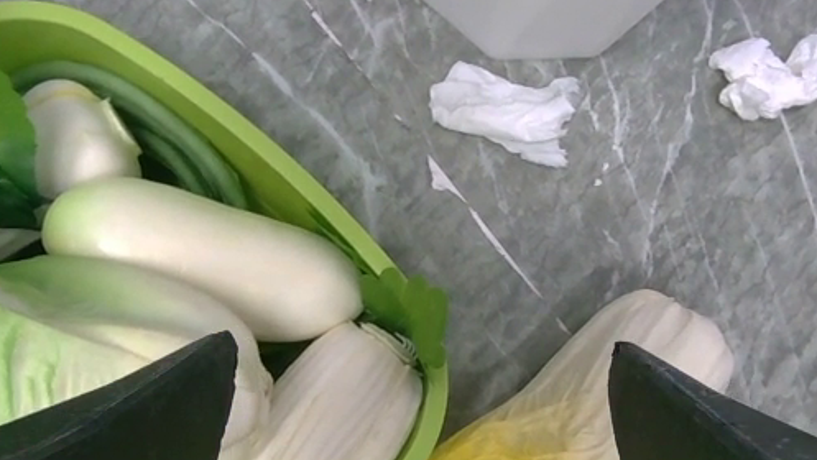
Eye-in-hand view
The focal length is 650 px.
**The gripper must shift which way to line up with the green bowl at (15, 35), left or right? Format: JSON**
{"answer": "left"}

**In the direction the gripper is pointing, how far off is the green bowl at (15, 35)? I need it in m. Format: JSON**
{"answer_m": 0.171}

